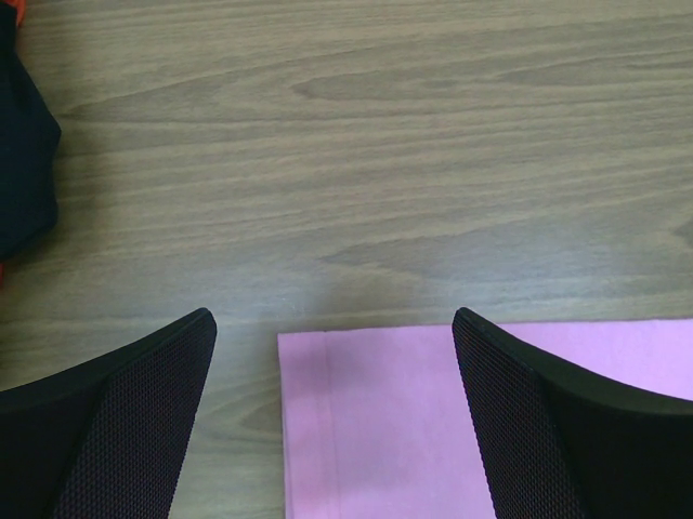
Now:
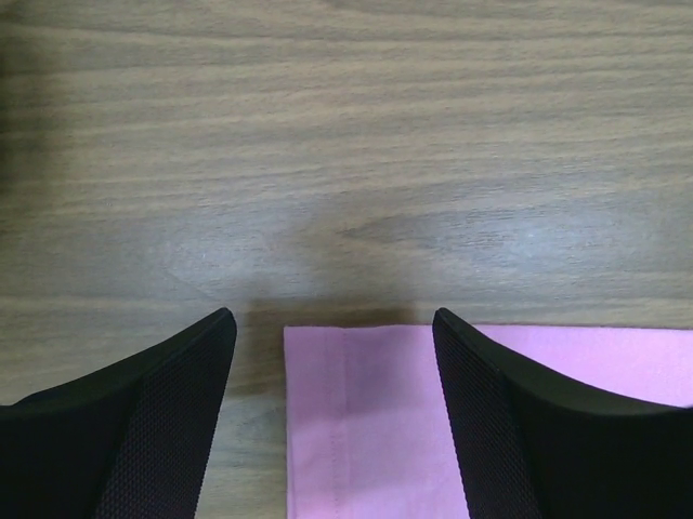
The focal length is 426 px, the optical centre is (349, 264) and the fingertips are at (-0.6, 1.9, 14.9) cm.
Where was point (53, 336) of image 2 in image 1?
[95, 350]
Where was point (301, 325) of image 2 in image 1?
[293, 332]
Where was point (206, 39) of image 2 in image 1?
[215, 124]
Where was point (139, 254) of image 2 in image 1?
[164, 283]
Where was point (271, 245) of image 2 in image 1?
[266, 272]
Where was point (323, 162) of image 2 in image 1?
[303, 207]
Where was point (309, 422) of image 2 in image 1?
[300, 411]
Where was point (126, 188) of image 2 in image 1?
[154, 233]
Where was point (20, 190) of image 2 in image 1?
[75, 238]
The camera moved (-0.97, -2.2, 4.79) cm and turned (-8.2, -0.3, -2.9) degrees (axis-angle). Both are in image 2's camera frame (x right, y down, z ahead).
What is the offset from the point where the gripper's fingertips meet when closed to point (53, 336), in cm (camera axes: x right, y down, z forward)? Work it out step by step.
Same point in image 1: (95, 350)
Lens distortion: small
With the camera's turn undone = (95, 350) rotated by (8.2, 0.3, 2.9) degrees = (100, 275)
Shift in y = 275 − 336 = -61 px
Pixels from centre = 275 − 264 = 11 px
Depth = (focal length × move down − pixels from centre × move ahead) ÷ shift = (426 × (-2.2) − 11 × 4.79) ÷ (-61) = (-937.2 − 52.69) ÷ (-61) = -989.89 ÷ (-61) = 16.2 cm
Right of the camera ≈ -11.4 cm
Down from the camera ≈ 2.8 cm
From the fingertips = (right, down, depth) − fingertips = (-11.4, 2.8, 16.2) − (-0.6, 1.9, 14.9) = (-10.8, 0.9, 1.3) cm
Would closing now pinch that exact spot? no
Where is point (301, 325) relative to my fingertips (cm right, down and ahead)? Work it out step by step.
Same point in image 1: (293, 332)
Lens distortion: small
With the camera's turn undone = (293, 332) rotated by (8.2, 0.3, 2.9) degrees = (294, 268)
Shift in y = 268 − 325 = -57 px
Pixels from centre = 268 − 264 = 4 px
Depth = (focal length × move down − pixels from centre × move ahead) ÷ shift = (426 × (-2.2) − 4 × 4.79) ÷ (-57) = (-937.2 − 19.16) ÷ (-57) = -956.36 ÷ (-57) = 16.8 cm
Right of the camera = (x − centre x) × depth ÷ focal length = (301 − 349) × 16.8 ÷ 426 = -1.9 cm
Down from the camera = (y − centre y) × depth ÷ focal length = (325 − 264) × 16.8 ÷ 426 = 2.4 cm
From the fingertips = (right, down, depth) − fingertips = (-1.9, 2.4, 16.8) − (-0.6, 1.9, 14.9) = (-1.3, 0.5, 1.9) cm
Would closing now pinch that exact spot? maybe
